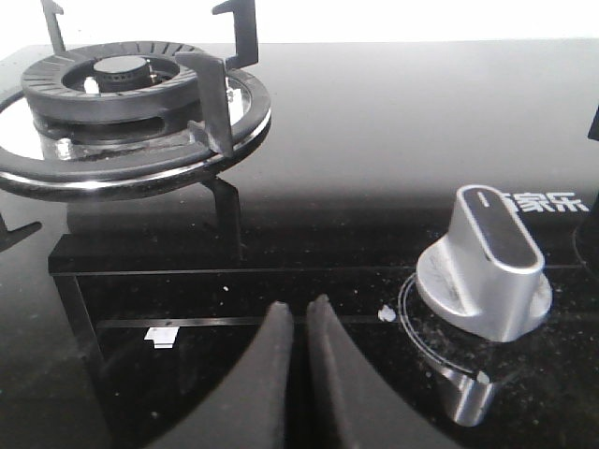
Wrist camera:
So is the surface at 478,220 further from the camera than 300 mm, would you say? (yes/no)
No

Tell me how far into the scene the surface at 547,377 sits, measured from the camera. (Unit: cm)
15.0 cm

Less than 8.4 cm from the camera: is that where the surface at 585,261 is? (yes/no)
No

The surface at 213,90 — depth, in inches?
8.8 in

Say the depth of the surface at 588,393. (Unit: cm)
14.5 cm

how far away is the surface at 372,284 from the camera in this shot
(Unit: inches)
7.3 in

